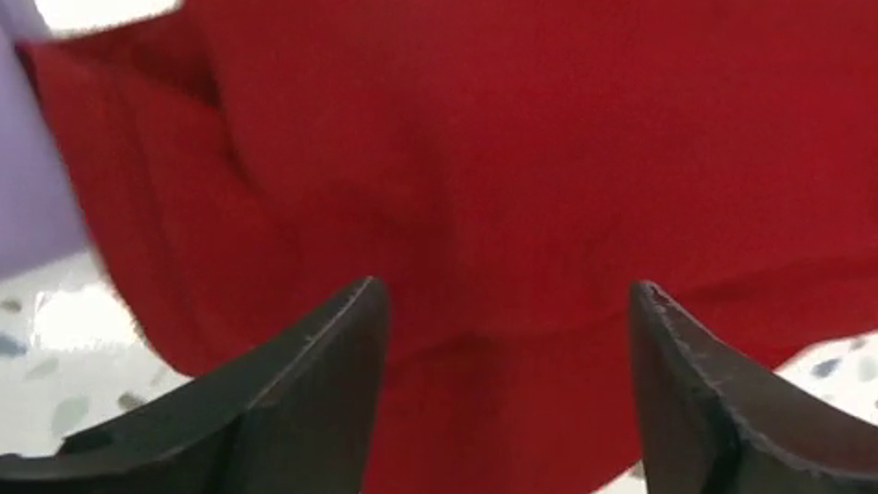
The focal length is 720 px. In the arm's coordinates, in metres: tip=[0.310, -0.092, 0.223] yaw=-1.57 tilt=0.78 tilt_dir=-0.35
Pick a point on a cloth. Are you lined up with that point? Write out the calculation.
Cloth: pixel (514, 128)
Spot straight below the gripper: (388, 182)
Offset right in the picture ~ 0.054 m
Offset up in the picture ~ 0.023 m
Picture right, in the arm's axes = (cos(yaw), sin(yaw)) = (cos(-1.57), sin(-1.57)) = (0.001, -1.000)
Picture up, in the arm's axes = (-sin(yaw), cos(yaw)) = (1.000, 0.001)
Move = offset right * picture right + offset up * picture up = 0.054 * (0.001, -1.000) + 0.023 * (1.000, 0.001) = (0.023, -0.054) m
New position = tip + move = (0.310, -0.092) + (0.023, -0.054) = (0.333, -0.146) m
Length of the move = sqrt(0.023**2 + (-0.054)**2) = 0.059 m
Lined up (within 0.02 m)? 0.059 >= 0.02, so no
